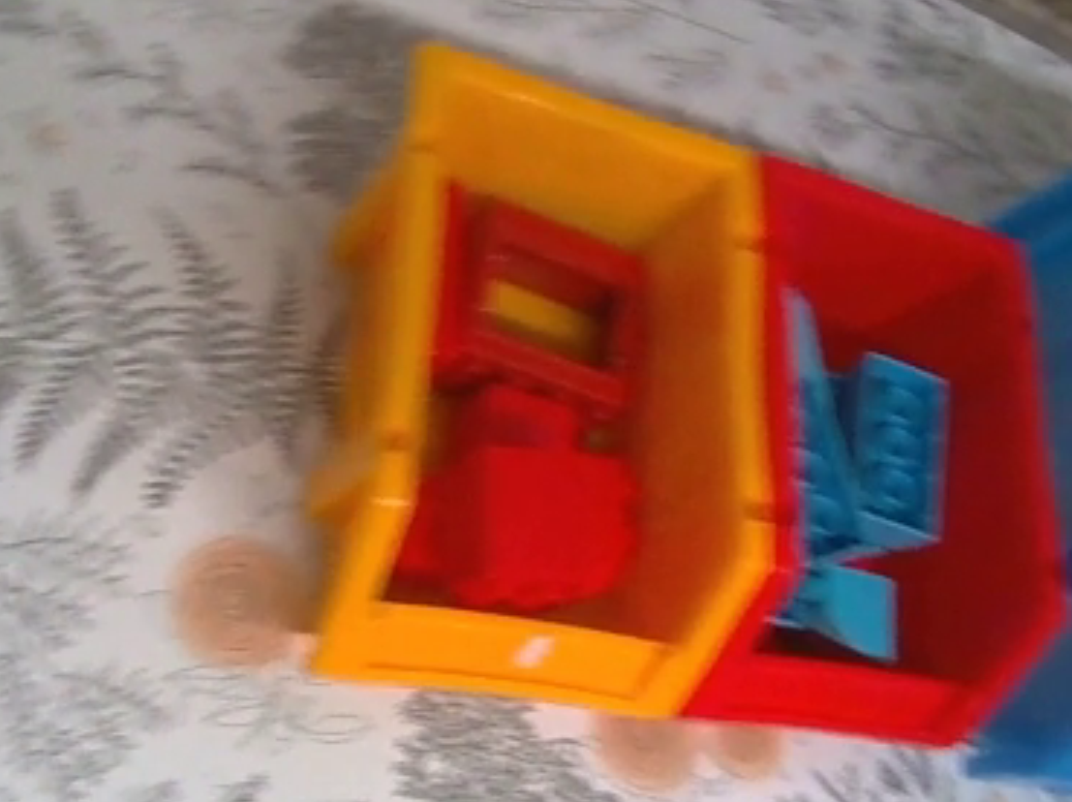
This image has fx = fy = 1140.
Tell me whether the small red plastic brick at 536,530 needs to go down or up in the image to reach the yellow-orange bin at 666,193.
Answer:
Up.
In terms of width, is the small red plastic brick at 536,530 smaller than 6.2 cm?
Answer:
Yes.
